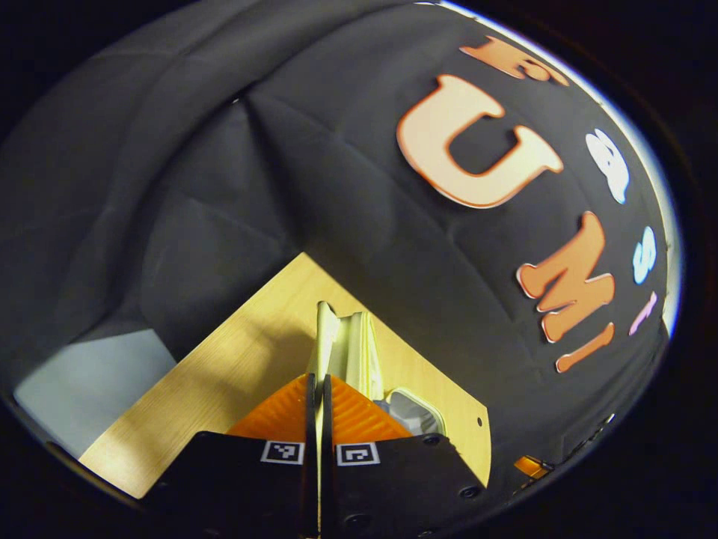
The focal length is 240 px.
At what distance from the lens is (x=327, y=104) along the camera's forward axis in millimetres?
431

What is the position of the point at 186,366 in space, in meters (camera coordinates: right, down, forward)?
(-0.212, 0.142, 0.221)

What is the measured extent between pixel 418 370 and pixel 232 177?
0.906 meters

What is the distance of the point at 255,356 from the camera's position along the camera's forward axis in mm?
320

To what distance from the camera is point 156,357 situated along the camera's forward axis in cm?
58.2

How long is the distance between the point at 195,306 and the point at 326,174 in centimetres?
63.7

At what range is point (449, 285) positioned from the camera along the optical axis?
0.621m

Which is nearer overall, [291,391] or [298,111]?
[291,391]

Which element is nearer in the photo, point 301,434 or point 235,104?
point 301,434

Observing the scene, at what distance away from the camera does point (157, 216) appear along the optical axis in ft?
1.588

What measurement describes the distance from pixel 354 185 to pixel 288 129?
23.4 cm

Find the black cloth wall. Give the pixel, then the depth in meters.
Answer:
[291, 150], 0.504 meters

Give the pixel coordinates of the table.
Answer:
(231,373)

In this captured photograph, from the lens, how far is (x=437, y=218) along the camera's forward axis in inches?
21.11

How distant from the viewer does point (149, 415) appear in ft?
0.452

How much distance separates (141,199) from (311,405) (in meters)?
0.655

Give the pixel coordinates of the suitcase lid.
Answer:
(342,347)

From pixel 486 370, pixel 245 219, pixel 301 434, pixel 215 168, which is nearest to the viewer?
pixel 301 434

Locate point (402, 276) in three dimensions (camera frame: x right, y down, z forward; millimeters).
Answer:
(119, 21, 639)

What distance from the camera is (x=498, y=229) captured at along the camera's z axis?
512 millimetres
